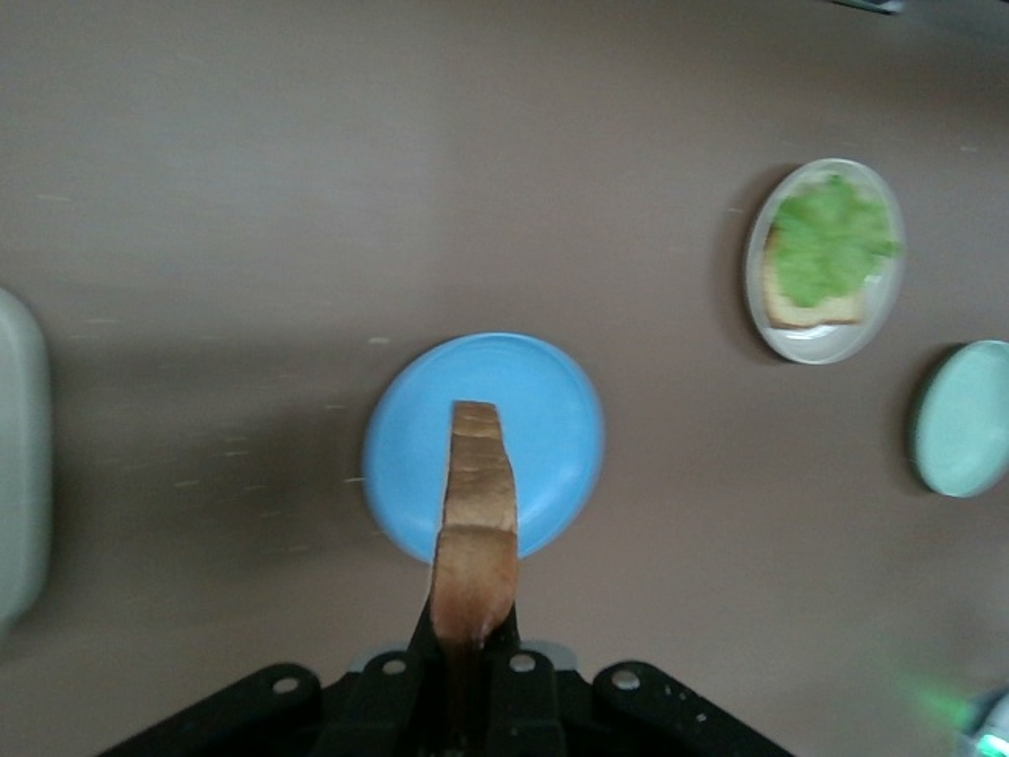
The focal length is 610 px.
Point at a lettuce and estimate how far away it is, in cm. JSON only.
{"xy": [831, 232], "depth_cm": 60.0}
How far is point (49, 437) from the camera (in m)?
0.396
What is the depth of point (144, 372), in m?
0.412
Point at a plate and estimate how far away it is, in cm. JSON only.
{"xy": [817, 346], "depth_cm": 62.6}
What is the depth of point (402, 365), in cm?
47.9
